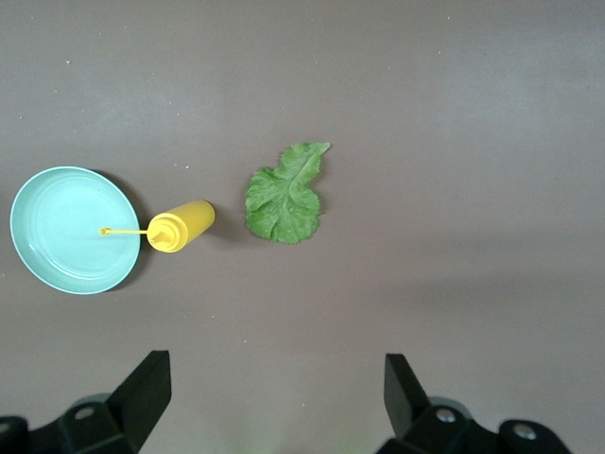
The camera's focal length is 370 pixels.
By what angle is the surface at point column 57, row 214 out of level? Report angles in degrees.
2

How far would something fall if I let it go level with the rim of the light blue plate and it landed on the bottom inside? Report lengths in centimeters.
1.8

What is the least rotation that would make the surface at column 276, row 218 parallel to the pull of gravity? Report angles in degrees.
81

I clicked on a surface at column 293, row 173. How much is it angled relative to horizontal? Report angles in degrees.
15

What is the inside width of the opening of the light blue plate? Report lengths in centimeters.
18.5

